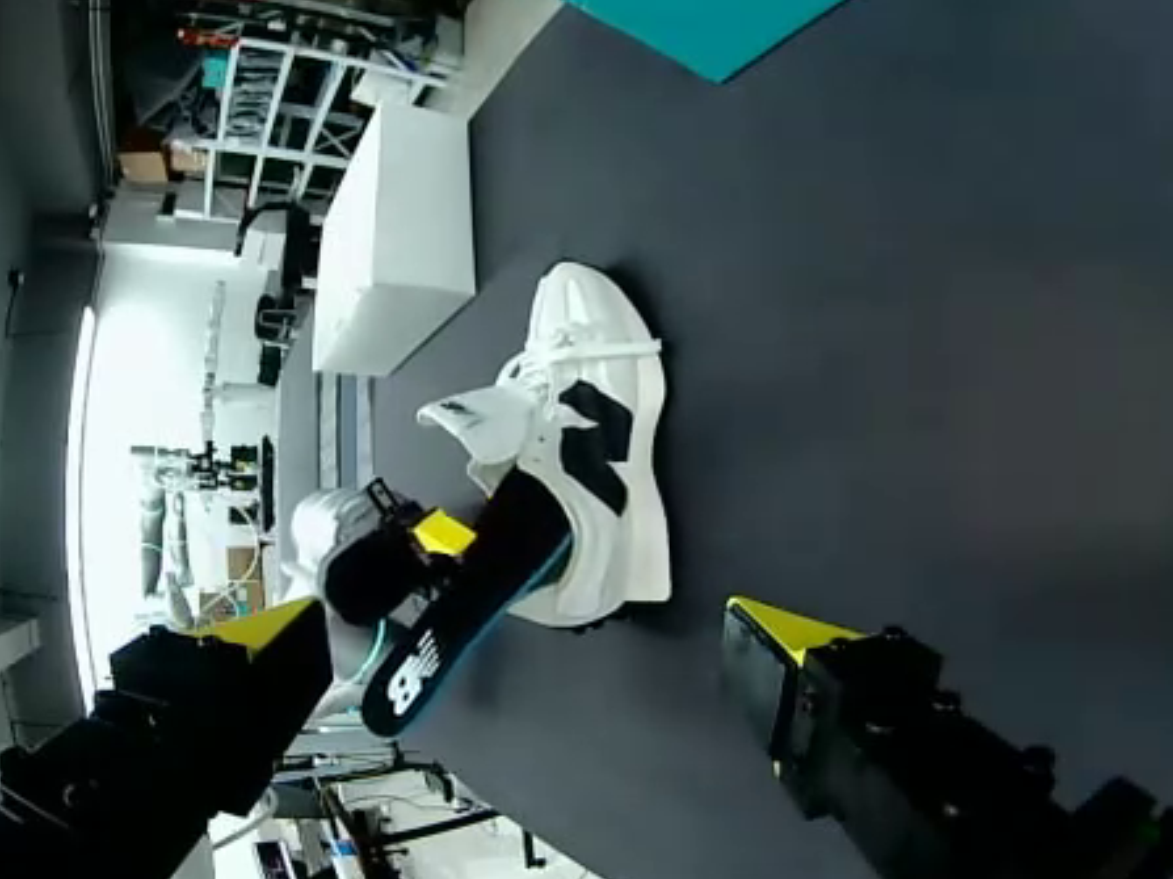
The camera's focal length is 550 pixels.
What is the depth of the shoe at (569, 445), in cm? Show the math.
Physical size ≈ 20.7 cm
Edges: (524, 352), (647, 602)
Apparent size = √((647 − 524)² + (602 − 352)²) = 279 px
Distance from the camera = focal length × physical size ÷ apparent size = 550 × 20.7 ÷ 279 = 40.8 cm
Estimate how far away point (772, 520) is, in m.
0.318
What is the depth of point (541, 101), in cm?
58.6
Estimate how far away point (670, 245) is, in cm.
40.7
